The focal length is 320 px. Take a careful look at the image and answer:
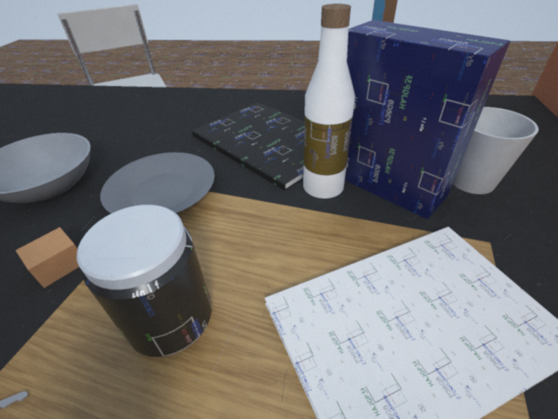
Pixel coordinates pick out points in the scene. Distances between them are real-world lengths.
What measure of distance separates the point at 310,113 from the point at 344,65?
64mm

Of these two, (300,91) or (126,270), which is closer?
(126,270)

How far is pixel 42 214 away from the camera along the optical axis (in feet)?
1.502

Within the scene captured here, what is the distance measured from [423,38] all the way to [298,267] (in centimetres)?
27.9

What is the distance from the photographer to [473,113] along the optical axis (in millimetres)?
344

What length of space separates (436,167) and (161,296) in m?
0.325

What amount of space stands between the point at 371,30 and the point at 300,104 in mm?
340

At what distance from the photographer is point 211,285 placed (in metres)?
0.359

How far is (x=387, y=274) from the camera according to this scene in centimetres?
34.8

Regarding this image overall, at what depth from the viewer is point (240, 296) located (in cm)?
34.7

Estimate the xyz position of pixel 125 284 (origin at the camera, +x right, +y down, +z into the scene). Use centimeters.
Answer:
(-10.8, 5.3, 22.7)

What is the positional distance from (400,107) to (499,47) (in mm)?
102

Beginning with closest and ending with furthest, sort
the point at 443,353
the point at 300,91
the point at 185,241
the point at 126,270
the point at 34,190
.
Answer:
the point at 126,270, the point at 185,241, the point at 443,353, the point at 34,190, the point at 300,91

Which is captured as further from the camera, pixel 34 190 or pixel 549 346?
pixel 34 190

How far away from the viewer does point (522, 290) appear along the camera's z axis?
328mm

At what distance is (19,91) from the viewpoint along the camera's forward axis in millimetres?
812

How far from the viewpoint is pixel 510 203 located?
0.442m

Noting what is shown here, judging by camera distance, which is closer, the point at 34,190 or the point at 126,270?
the point at 126,270

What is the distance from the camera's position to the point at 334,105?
0.372 m

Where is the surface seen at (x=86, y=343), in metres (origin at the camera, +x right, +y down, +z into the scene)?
(-0.187, 0.129, 0.314)

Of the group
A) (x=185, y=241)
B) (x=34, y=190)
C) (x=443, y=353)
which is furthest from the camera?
(x=34, y=190)

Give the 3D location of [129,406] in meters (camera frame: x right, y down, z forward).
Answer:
(-0.125, 0.165, 0.271)

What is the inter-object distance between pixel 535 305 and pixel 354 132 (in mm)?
273
